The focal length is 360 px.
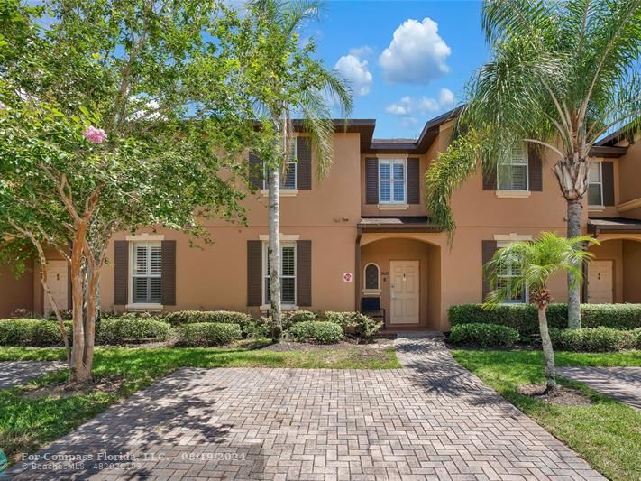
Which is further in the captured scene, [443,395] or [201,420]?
[443,395]

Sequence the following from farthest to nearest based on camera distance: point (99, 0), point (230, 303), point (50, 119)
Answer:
1. point (230, 303)
2. point (99, 0)
3. point (50, 119)

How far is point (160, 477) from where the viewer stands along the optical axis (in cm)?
366

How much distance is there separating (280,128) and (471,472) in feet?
27.6

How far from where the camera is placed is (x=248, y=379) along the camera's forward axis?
681 cm

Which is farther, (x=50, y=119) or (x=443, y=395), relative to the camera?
(x=443, y=395)

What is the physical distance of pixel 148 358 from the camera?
8232 mm

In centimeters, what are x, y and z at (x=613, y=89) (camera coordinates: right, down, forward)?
(718, -369, 852)

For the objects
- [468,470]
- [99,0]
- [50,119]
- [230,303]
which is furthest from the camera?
[230,303]

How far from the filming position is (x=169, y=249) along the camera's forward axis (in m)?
11.6

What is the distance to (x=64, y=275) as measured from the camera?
13.2 metres

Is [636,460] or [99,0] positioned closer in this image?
[636,460]

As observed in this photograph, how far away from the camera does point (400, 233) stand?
1107 cm

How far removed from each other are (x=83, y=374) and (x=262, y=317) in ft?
16.5

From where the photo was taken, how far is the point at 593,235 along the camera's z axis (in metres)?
11.2

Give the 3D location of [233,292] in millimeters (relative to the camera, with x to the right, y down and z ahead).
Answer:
(-2798, 1683, 11573)

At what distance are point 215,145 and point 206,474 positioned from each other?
18.0 feet

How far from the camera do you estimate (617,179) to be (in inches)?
521

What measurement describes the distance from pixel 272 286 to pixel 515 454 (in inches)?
266

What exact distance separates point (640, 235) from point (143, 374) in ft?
48.4

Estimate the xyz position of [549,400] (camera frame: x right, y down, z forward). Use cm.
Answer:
(360, 251, 550)

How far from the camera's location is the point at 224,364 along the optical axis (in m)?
7.80

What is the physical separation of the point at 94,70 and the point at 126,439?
531cm
